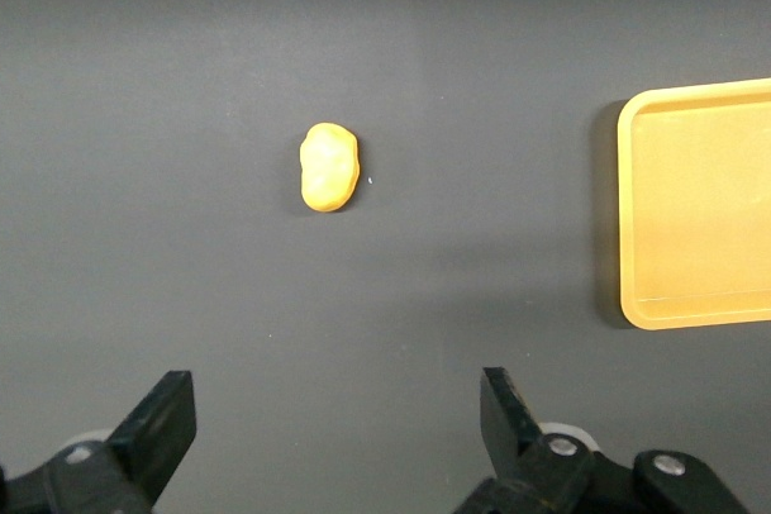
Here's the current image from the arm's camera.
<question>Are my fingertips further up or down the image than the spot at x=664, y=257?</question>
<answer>down</answer>
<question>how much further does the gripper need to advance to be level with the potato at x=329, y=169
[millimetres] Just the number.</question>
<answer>343</answer>
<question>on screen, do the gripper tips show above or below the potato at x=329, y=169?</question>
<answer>below</answer>
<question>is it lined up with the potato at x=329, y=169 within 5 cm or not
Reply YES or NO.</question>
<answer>NO</answer>
